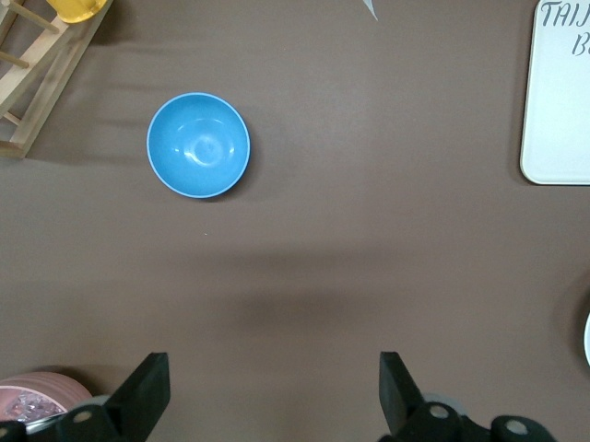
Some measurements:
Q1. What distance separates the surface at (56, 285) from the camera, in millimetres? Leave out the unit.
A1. 543

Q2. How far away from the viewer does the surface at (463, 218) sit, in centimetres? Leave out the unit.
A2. 52.7

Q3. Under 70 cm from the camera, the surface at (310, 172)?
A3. yes

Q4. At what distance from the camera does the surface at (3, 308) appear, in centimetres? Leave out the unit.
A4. 54.9

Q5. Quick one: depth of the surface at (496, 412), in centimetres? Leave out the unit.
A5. 57.0

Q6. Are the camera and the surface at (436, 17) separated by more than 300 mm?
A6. yes

